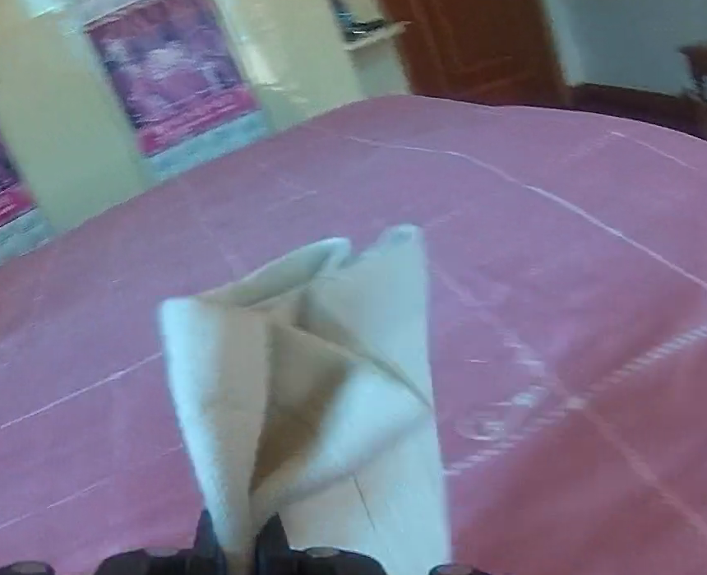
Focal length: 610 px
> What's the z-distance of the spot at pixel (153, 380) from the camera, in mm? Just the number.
496
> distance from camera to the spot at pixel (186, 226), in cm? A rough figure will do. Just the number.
86
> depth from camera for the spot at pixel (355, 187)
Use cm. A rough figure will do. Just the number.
76
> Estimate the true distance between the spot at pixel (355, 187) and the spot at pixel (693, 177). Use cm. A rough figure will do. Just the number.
40
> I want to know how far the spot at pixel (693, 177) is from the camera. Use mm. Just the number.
524
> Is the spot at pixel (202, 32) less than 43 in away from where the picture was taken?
No.
